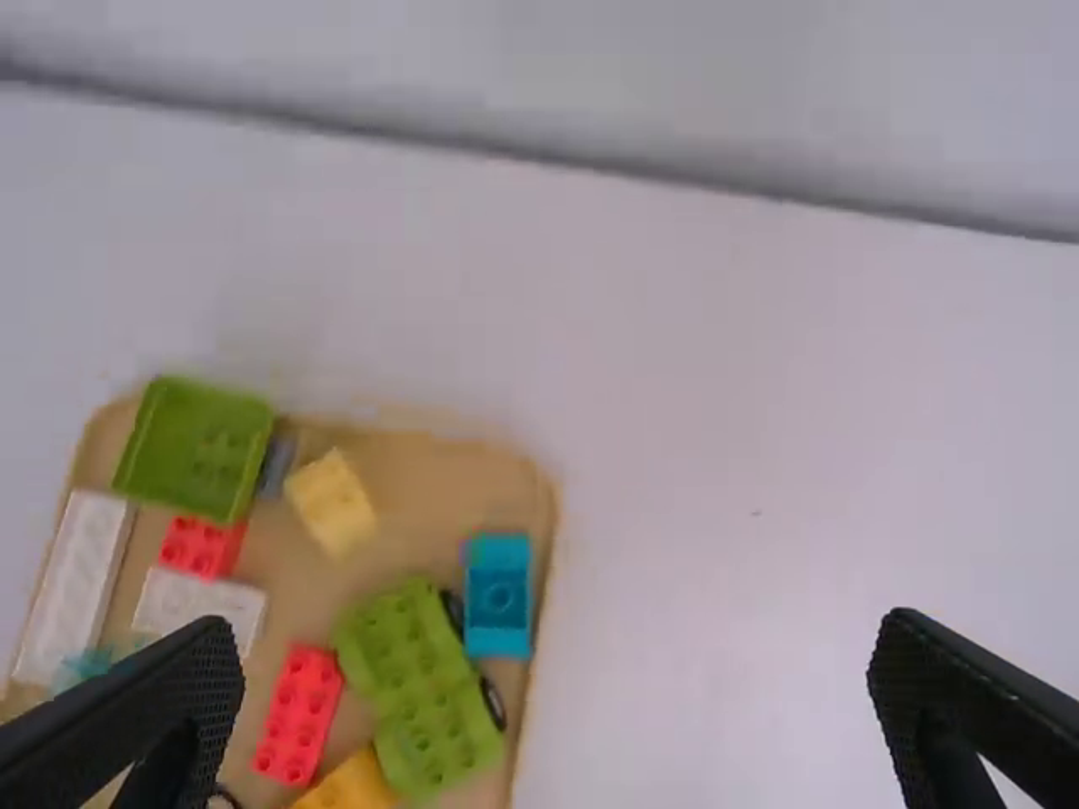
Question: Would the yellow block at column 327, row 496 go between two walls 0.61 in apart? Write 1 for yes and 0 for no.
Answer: 0

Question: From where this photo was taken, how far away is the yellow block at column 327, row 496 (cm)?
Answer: 34.1

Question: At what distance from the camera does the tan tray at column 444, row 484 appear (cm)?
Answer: 36.2

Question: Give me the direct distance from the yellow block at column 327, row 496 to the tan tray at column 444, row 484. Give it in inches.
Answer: 2.4

